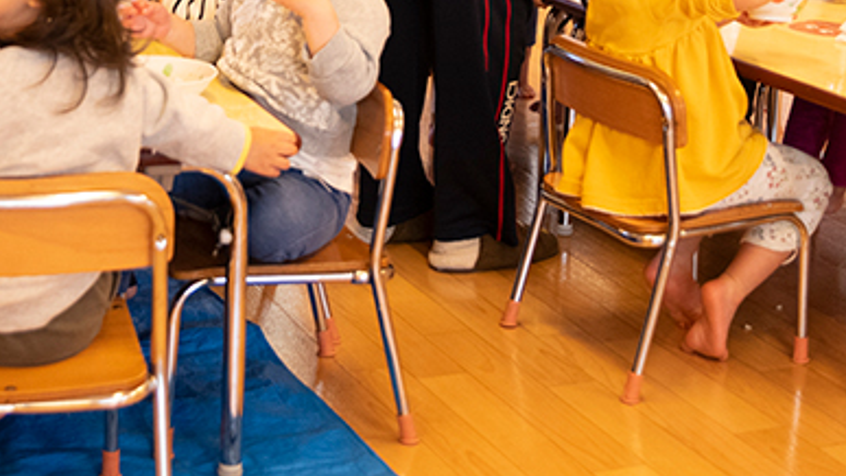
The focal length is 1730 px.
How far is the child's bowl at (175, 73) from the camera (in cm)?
228.3
